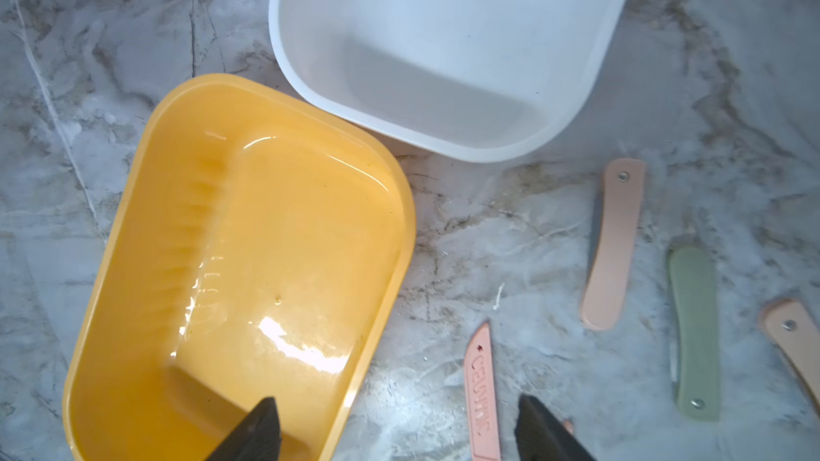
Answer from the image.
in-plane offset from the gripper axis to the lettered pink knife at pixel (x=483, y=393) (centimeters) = right by 5.5 and down by 10.2
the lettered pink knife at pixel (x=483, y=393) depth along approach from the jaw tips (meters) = 0.089
